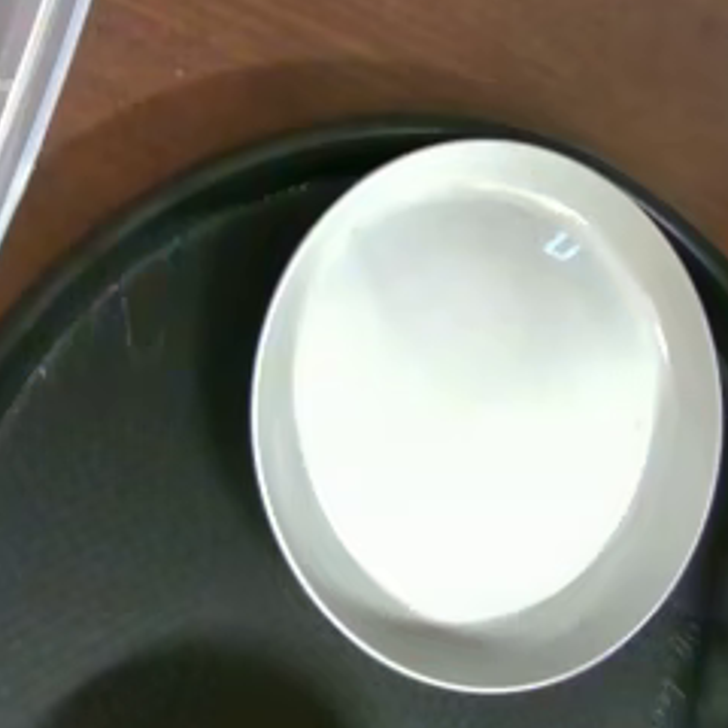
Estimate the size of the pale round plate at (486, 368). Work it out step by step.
True span ≈ 18.9 cm
Opposite edges: (486, 141), (486, 690)
Span in the image = 690 - 141 = 549 px
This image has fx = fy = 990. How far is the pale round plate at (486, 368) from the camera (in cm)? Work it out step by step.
Depth = focal length * true span / span in the image = 990 * 18.9 / 549 = 34.1 cm
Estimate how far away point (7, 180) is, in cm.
18.9
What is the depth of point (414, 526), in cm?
33.9
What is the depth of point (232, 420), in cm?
31.4
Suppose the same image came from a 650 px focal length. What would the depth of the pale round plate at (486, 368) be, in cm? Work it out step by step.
Depth = focal length * true span / span in the image = 650 * 18.9 / 549 = 22.4 cm
